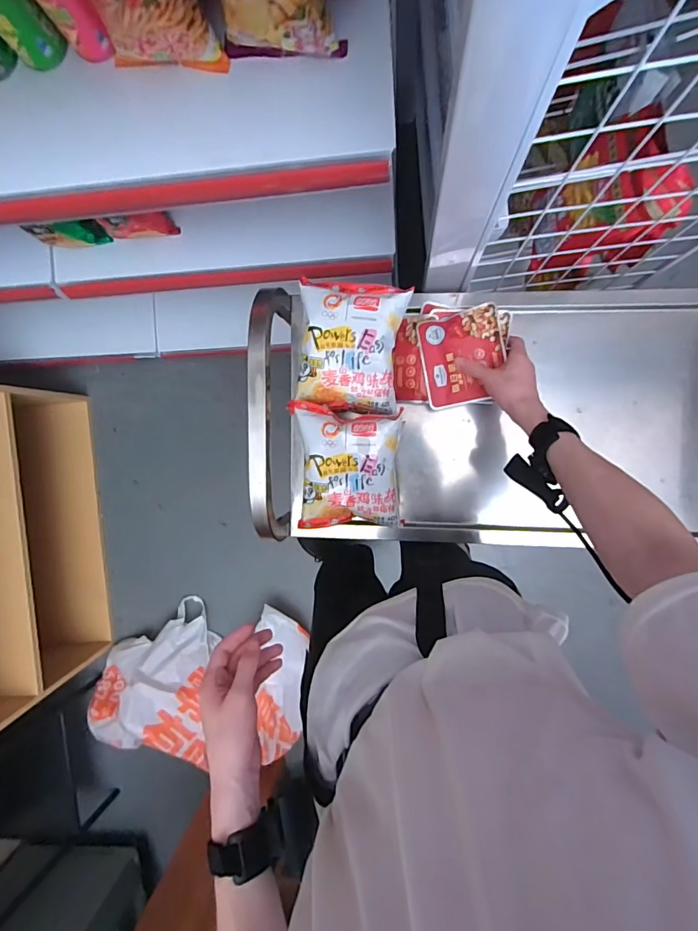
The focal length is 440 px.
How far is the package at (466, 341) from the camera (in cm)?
64.0
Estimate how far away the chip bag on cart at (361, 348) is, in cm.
59.1
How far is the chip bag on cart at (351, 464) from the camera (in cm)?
61.1
